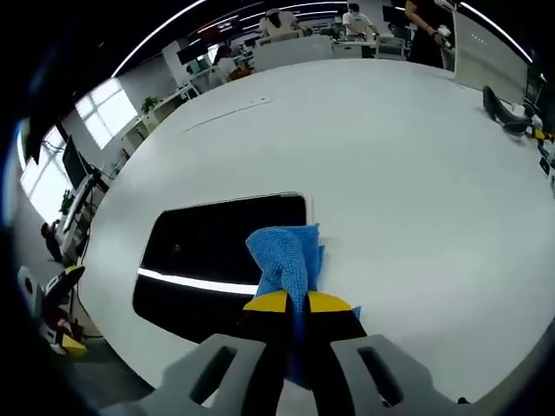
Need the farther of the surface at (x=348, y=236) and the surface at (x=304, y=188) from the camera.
The surface at (x=304, y=188).
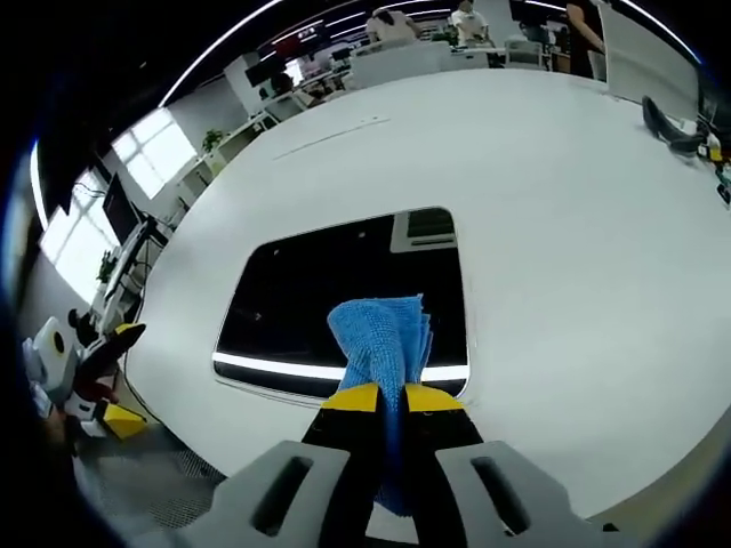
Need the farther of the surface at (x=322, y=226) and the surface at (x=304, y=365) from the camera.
The surface at (x=322, y=226).
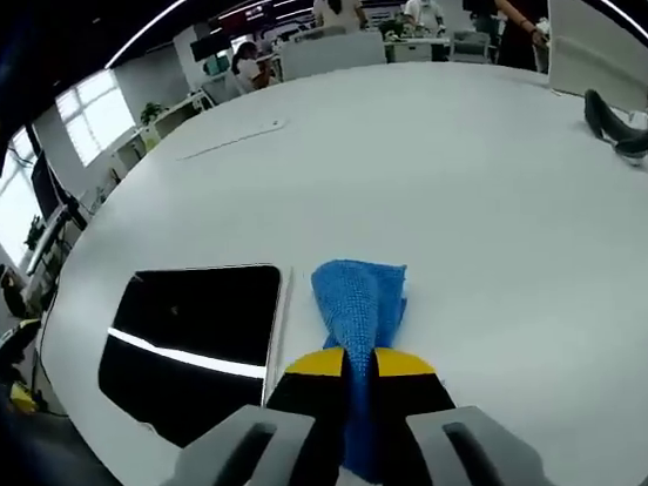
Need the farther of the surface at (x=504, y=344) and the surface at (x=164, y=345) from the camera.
The surface at (x=164, y=345).
